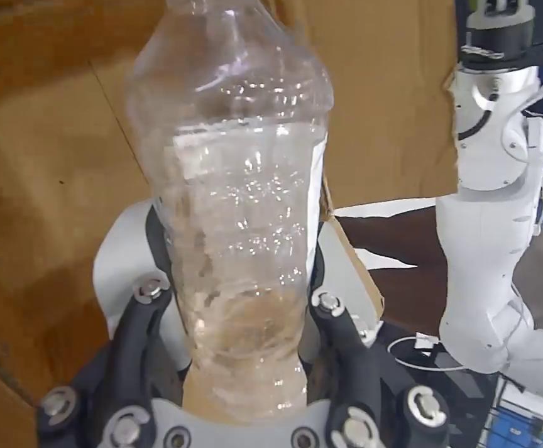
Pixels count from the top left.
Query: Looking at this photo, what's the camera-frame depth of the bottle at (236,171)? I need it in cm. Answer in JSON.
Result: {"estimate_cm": 8.4}
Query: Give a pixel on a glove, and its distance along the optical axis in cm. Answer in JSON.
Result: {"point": null, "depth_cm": null}
